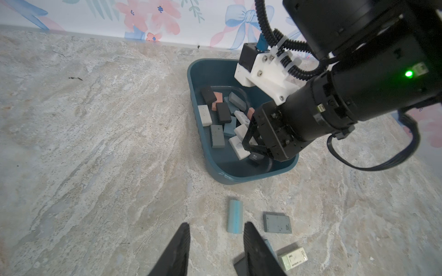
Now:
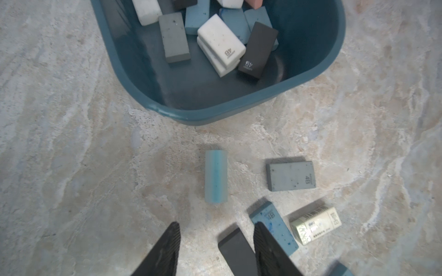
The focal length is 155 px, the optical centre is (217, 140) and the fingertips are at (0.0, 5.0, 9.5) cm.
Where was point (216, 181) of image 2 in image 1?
[236, 219]
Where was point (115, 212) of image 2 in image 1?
[170, 233]
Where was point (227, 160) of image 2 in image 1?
[242, 207]
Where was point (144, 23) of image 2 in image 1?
[203, 125]
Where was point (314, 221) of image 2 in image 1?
[291, 254]
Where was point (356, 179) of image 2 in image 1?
[315, 232]
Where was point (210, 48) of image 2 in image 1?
[236, 145]
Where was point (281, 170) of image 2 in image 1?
[272, 219]
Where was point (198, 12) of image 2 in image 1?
[230, 126]
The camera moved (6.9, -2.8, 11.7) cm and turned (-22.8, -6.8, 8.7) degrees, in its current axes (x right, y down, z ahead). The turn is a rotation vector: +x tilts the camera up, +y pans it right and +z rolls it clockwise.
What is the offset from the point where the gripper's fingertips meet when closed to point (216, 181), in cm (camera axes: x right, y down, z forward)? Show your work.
In image 1: (236, 219)
Lens distortion: small
Corrected for the turn = (236, 219) rotated by (22.8, 6.8, -8.7) degrees = (259, 148)
Disparity in x = 259 - 216 = 43 px
Pixels from centre = 259 - 217 = 42 px
Depth = (focal length · move right - pixels from centre · move ahead) / disparity = (155 · 6.9 - 42 · 11.7) / 43 = (1069.5 - 491.4) / 43 = 578.1 / 43 = 13.4 cm
Right of the camera ≈ -0.1 cm
Down from the camera ≈ 3.3 cm
Offset = (right, down, depth) - fingertips = (-0.1, 3.3, 13.4) - (0.0, 5.0, 9.5) = (-0.1, -1.7, 3.9) cm
Would closing now pinch that exact spot? no
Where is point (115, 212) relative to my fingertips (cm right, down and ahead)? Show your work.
In image 1: (170, 233)
Lens distortion: small
Corrected for the turn = (170, 233) rotated by (22.8, 6.8, -8.7) degrees = (203, 165)
Disparity in x = 203 - 115 = 88 px
Pixels from centre = 203 - 217 = -14 px
Depth = (focal length · move right - pixels from centre · move ahead) / disparity = (155 · 6.9 - (-14) · 11.7) / 88 = (1069.5 - (-163.8)) / 88 = 1233.3 / 88 = 14.0 cm
Right of the camera ≈ -9.3 cm
Down from the camera ≈ 6.1 cm
Offset = (right, down, depth) - fingertips = (-9.3, 6.1, 14.0) - (0.0, 5.0, 9.5) = (-9.3, 1.1, 4.5) cm
Would closing now pinch that exact spot? no
